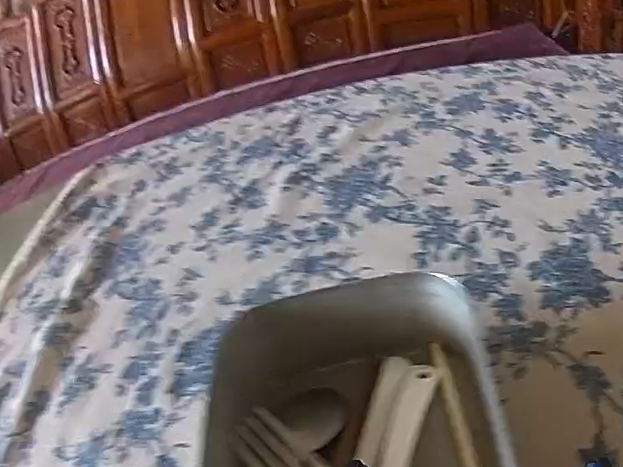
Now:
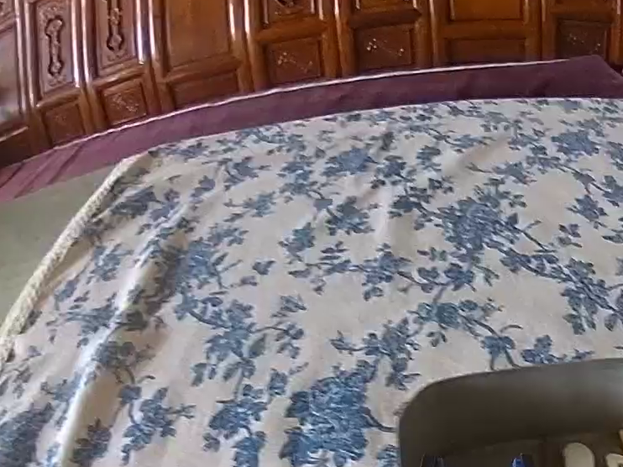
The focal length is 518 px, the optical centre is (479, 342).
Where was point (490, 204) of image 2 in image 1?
[370, 168]
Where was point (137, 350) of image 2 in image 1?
[74, 327]
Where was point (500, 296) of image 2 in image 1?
[360, 244]
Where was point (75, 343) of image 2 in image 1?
[30, 330]
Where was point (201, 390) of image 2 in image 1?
[118, 351]
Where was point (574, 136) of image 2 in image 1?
[466, 98]
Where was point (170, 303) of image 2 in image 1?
[101, 287]
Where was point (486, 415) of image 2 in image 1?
[306, 336]
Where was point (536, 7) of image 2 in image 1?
out of view
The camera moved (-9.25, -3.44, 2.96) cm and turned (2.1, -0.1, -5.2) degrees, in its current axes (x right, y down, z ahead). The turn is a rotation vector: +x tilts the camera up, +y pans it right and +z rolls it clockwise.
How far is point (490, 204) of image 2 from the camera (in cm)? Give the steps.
In image 1: (370, 168)
Lens distortion: too large to triangulate
Estimated depth ≈ 41.7 cm
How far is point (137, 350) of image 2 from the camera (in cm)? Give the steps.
In image 1: (74, 327)
Lens distortion: too large to triangulate
Estimated depth ≈ 29.6 cm
